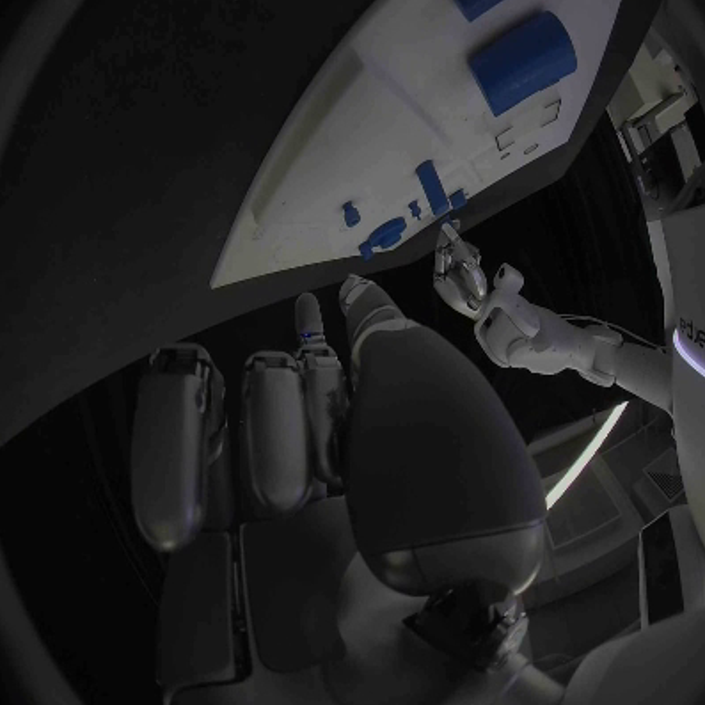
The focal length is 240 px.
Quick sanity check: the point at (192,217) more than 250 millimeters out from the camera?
no
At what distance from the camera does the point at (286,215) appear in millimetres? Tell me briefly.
Estimated at 157 millimeters.
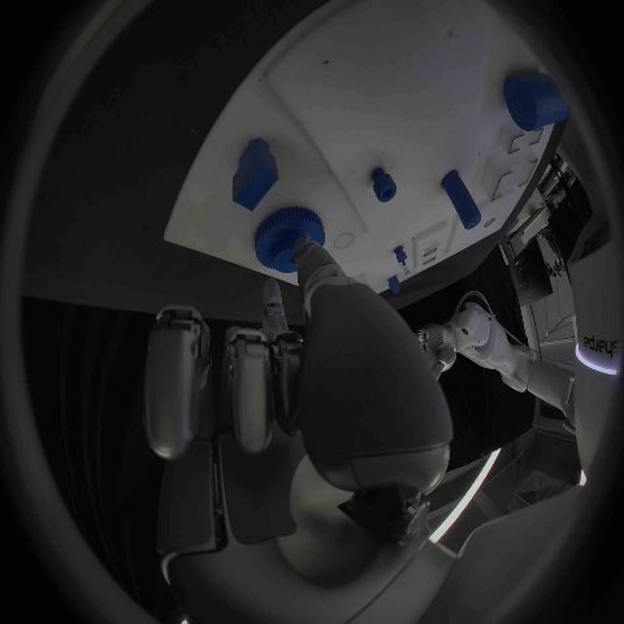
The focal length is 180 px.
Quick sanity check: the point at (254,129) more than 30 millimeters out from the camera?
yes
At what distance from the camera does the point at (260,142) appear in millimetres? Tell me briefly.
Estimated at 73 millimeters.
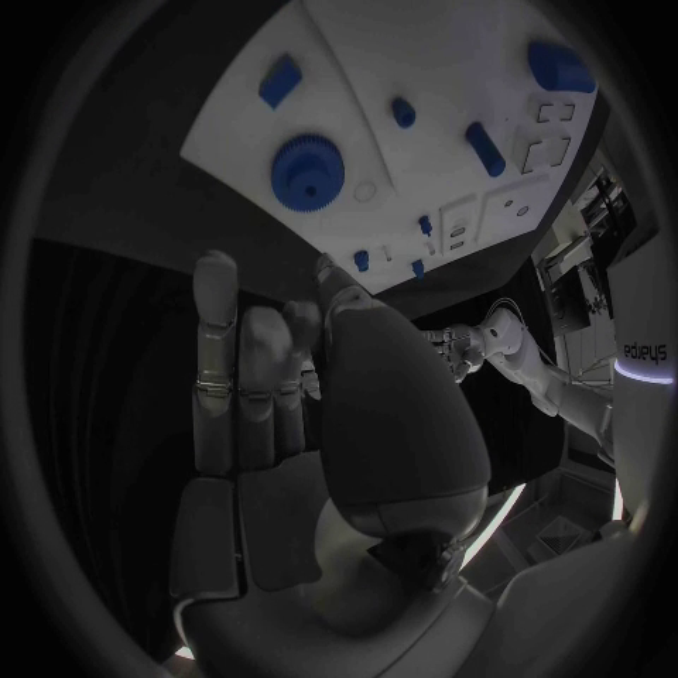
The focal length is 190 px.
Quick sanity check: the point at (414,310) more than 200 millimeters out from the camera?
yes
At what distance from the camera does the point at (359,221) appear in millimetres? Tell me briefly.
Estimated at 203 millimeters.
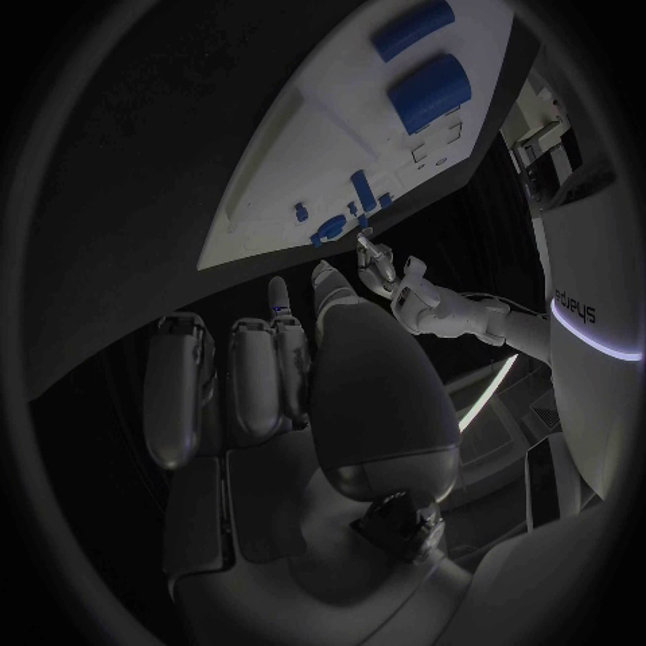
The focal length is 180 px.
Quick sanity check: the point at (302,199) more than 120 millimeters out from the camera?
yes
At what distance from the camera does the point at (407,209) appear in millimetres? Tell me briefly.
Estimated at 521 millimeters.
